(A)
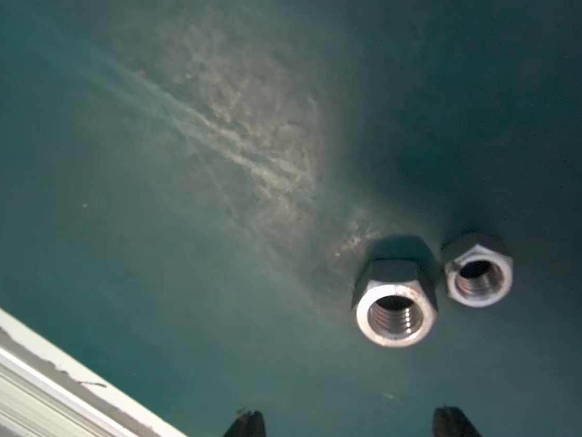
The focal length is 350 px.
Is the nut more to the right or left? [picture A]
Right.
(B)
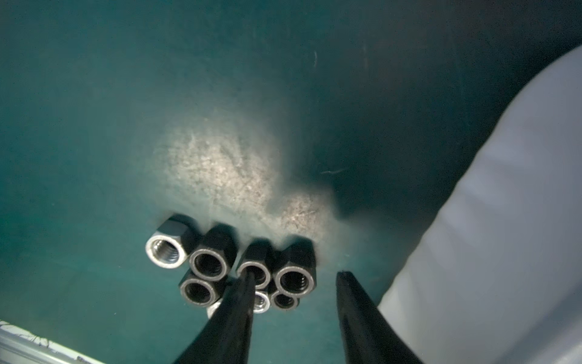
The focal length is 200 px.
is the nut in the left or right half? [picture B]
Left.
